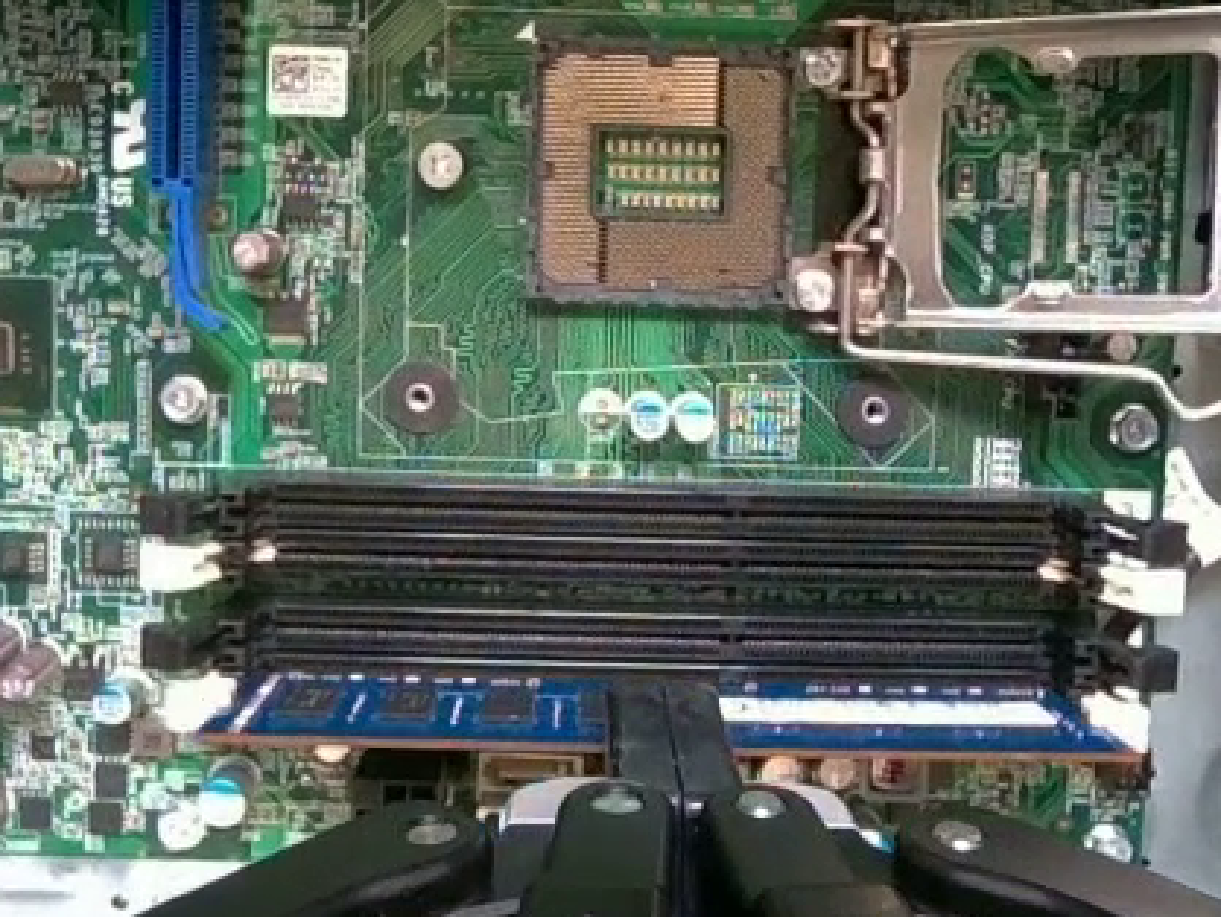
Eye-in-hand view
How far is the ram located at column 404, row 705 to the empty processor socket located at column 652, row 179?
The distance of the ram from the empty processor socket is about 91 mm.
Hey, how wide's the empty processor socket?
The width of the empty processor socket is 40 mm.
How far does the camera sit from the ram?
In camera coordinates, the ram has a depth of 176 mm.
